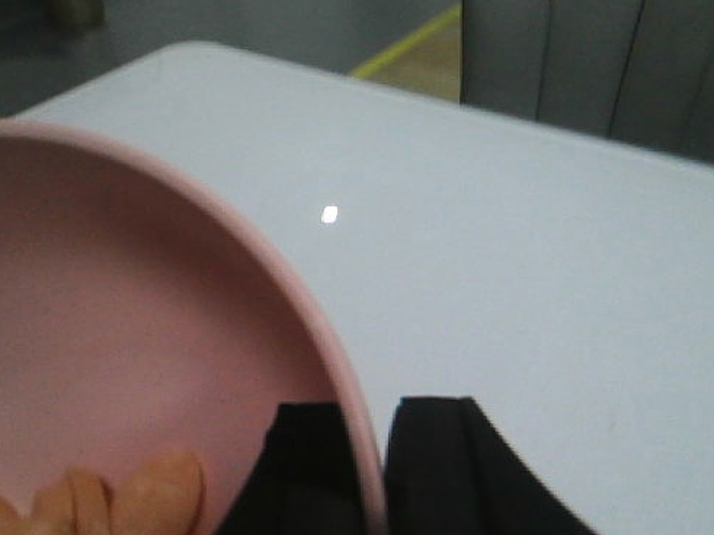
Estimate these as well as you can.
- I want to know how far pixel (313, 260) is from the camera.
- It's about 531 mm away.
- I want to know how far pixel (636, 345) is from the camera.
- It's about 449 mm away.
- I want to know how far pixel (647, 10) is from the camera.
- It's about 1019 mm away.
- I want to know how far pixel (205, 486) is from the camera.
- It's about 159 mm away.
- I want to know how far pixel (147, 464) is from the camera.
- It's about 162 mm away.
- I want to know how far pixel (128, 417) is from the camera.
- It's about 162 mm away.
